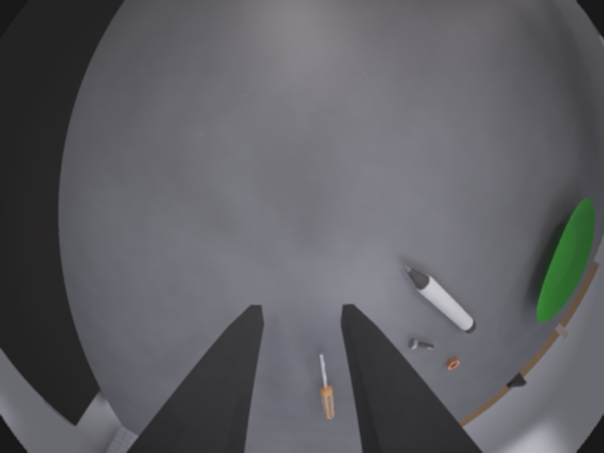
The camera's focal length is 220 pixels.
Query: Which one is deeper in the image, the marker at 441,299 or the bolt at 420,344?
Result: bolt
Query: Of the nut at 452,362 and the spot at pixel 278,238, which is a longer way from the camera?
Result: nut at 452,362
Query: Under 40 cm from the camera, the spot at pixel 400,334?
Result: yes
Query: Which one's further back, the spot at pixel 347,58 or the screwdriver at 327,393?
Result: screwdriver at 327,393
